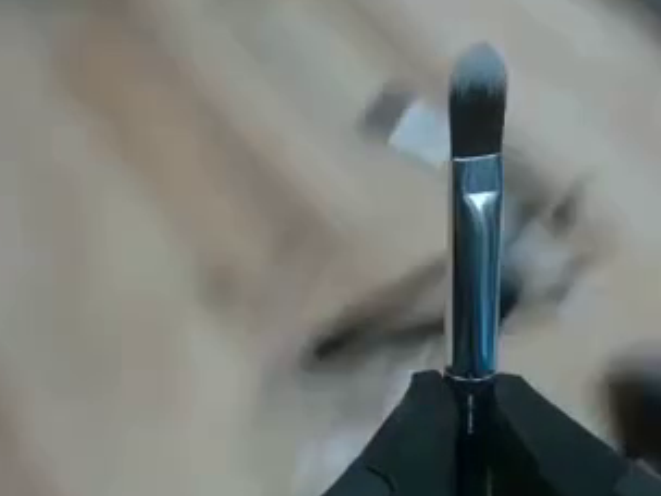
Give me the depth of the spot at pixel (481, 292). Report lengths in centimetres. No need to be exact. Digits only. 10
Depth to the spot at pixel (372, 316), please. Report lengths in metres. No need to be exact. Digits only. 0.32
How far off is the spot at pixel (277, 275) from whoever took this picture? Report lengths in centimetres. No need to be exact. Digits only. 33
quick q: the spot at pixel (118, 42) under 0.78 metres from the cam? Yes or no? yes
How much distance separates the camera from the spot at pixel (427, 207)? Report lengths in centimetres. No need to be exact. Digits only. 36
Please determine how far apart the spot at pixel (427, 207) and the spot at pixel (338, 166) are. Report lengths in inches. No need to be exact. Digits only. 2
